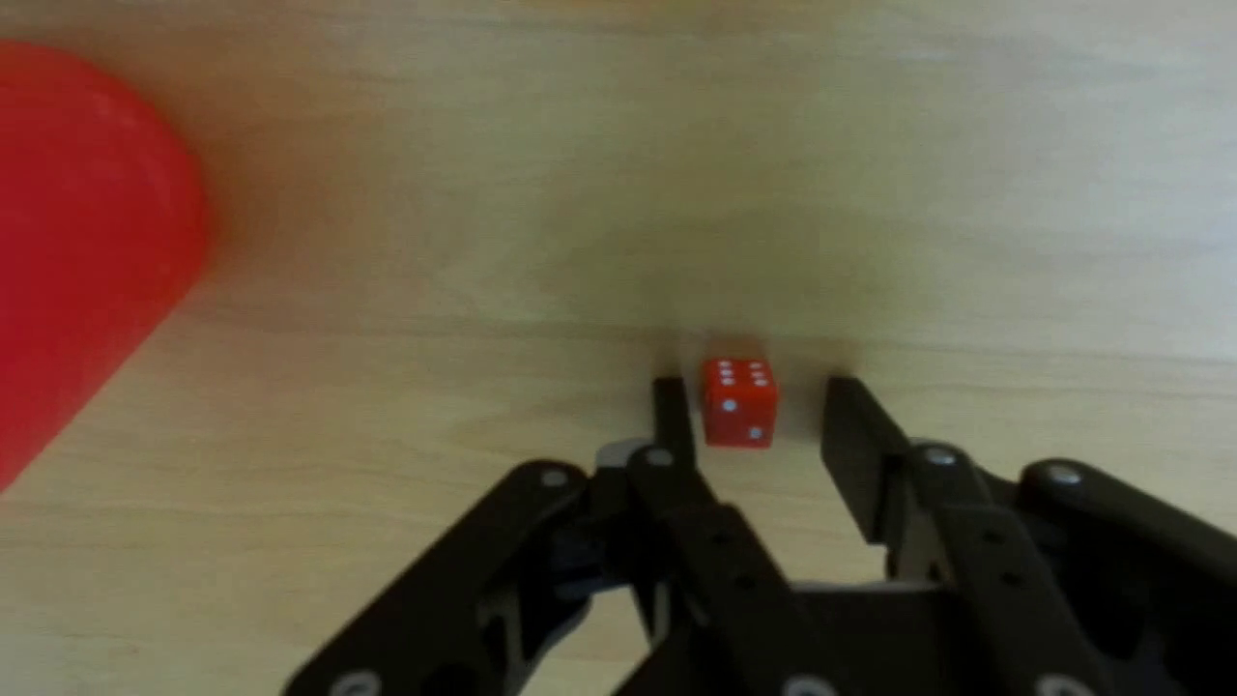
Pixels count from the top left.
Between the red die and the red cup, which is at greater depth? the red die
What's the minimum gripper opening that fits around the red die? around 1.6 centimeters
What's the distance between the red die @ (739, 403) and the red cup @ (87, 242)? around 12.1 centimeters
